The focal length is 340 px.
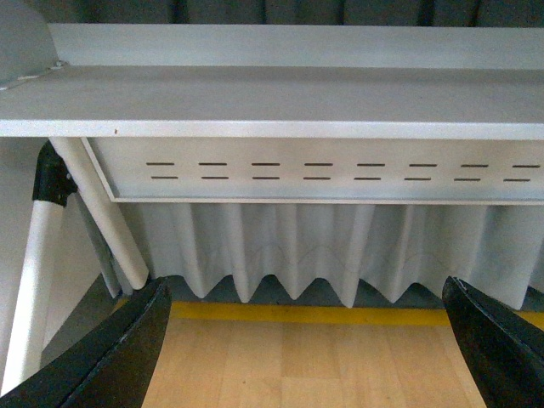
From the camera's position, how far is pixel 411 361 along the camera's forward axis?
2.284 feet

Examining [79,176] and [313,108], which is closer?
[313,108]

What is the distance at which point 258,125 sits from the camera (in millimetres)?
395

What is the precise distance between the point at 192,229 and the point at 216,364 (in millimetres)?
280

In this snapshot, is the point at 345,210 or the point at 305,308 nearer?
the point at 345,210

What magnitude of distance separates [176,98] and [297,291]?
502 millimetres

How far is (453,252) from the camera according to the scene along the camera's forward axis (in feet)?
2.280

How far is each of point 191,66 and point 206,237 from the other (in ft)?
1.166

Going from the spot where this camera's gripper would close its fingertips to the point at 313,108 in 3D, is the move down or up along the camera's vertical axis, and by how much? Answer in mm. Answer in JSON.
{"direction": "up", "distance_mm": 147}

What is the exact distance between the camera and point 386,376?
2.203ft

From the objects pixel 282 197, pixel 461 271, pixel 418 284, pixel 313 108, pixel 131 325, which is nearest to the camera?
pixel 131 325

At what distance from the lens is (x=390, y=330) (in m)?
0.753

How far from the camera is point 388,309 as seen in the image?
0.797 meters

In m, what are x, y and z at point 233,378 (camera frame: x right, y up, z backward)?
(-0.076, -0.335, -0.666)

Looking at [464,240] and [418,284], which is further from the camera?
[418,284]

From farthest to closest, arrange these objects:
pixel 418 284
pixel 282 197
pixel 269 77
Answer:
pixel 418 284 > pixel 282 197 > pixel 269 77

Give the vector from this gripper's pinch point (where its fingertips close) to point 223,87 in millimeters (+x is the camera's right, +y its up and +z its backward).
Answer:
(-77, 193, -376)

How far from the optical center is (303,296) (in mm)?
811

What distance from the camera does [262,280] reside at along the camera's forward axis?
2.687 feet

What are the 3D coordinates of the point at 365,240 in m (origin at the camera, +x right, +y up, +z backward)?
(0.190, -0.065, -0.685)

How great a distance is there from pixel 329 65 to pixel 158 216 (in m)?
0.446

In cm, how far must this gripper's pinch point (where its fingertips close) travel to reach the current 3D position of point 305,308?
73.4

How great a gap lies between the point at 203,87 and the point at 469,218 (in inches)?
21.19

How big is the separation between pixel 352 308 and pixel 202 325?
0.349m

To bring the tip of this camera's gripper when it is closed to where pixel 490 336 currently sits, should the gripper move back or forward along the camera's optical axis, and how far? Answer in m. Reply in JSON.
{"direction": "back", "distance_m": 0.023}

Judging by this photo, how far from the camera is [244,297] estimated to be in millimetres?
798

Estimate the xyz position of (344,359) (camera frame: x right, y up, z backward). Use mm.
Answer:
(151, -313, -700)
